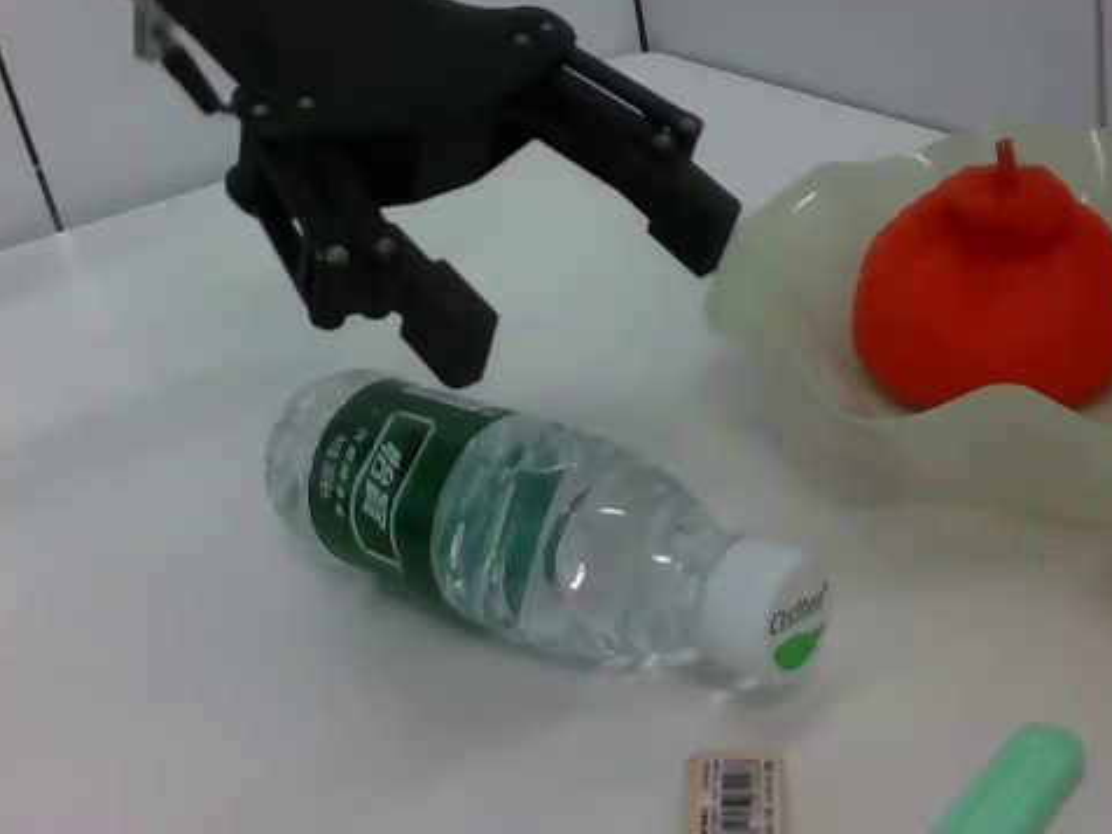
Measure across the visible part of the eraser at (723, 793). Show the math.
Actual span ≈ 2.0 cm
Edges: (687, 793), (781, 793)
Span in pixels = 781 − 687 = 94 px
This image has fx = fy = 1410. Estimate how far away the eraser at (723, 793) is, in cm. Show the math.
Depth = focal length × actual span / span in pixels = 1410 × 2.0 / 94 = 30.0 cm
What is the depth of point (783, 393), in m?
0.492
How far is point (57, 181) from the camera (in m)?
0.823
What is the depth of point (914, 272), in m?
0.445
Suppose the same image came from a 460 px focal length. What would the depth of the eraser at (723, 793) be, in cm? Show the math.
Depth = focal length × actual span / span in pixels = 460 × 2.0 / 94 = 9.8 cm
